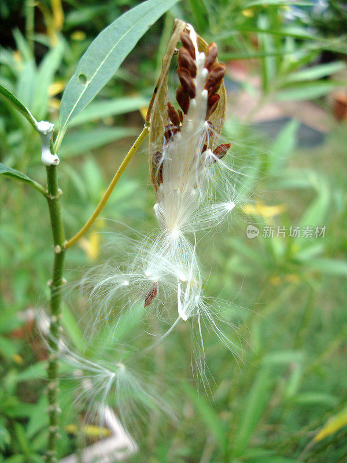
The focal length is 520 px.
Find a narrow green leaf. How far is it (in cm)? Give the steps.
Location: (252, 410)
Opposite edges: (237, 454), (267, 368)
Size in pixels = √((267 - 237)² + (454 - 368)²) = 91 px
Actual size ≈ 6.7 cm
Depth = focal length × actual size / size in pixels = 520 × 6.7 / 91 = 38.3 cm
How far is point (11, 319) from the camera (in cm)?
39.7
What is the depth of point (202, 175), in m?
0.212
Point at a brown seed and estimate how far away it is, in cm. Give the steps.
Location: (158, 165)
Opposite edges: (157, 151), (159, 183)
Size in pixels = √((159 - 157)² + (183 - 151)²) = 32 px
Actual size ≈ 1.3 cm
Depth = focal length × actual size / size in pixels = 520 × 1.3 / 32 = 21.1 cm
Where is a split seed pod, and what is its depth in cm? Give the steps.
Location: (184, 94)
Opposite edges: (156, 194), (199, 36)
Size in pixels = √((199 - 156)² + (194 - 36)²) = 164 px
Actual size ≈ 6.2 cm
Depth = focal length × actual size / size in pixels = 520 × 6.2 / 164 = 19.7 cm
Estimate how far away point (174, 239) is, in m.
0.221
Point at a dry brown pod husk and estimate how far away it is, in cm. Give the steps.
Location: (163, 100)
Opposite edges: (156, 193), (189, 24)
Size in pixels = √((189 - 156)² + (193 - 24)²) = 172 px
Actual size ≈ 6.5 cm
Depth = focal length × actual size / size in pixels = 520 × 6.5 / 172 = 19.7 cm
